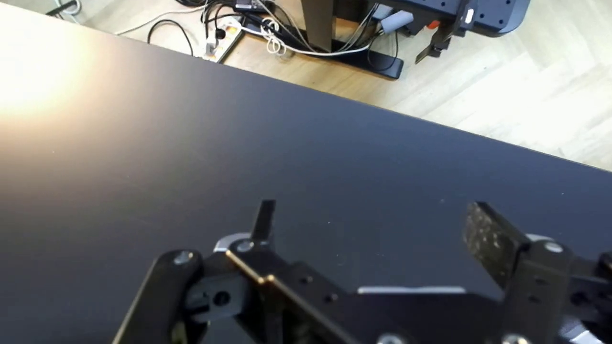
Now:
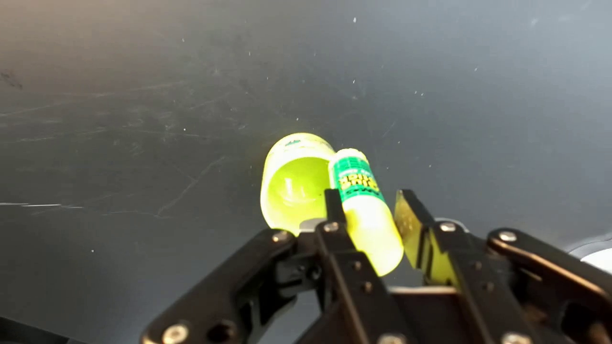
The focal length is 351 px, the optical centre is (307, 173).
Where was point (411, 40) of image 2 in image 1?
[366, 224]
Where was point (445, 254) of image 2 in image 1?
on the gripper
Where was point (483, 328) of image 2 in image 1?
on the gripper
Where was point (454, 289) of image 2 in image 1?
on the gripper
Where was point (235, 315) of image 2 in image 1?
on the gripper
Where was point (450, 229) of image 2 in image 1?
on the gripper
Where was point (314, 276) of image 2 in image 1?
on the gripper
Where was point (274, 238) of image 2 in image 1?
on the gripper
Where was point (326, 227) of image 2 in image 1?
on the gripper
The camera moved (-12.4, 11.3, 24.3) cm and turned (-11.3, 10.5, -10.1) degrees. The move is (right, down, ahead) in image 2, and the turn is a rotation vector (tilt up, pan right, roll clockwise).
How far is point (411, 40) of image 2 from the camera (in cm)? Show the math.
Same point in image 1: (366, 224)
Lens distortion: small
Without the rotation = (366, 224) rotated by (11.3, -10.5, 10.1) degrees = (297, 158)
Parallax in y = 158 - 40 = 118 px
Pixels from centre = 158 - 173 = -15 px
Depth = (focal length * move down - pixels from centre * move ahead) / parallax = (351 * 11.3 - (-15) * 24.3) / 118 = (3966.3 - (-364.5)) / 118 = 4330.8 / 118 = 36.7 cm
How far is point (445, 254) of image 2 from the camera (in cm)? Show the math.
Same point in image 1: it moves with the camera, so can't triangulate
Depth by eye: about 10.7 cm
